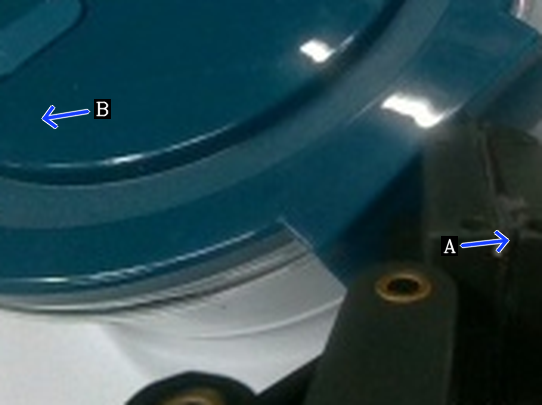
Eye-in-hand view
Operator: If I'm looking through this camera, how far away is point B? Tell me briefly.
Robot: Roughly 115 mm from the viewpoint.
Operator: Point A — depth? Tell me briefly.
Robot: Somewhere near 70 mm.
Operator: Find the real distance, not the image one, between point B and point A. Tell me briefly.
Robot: Approximately 77 mm.
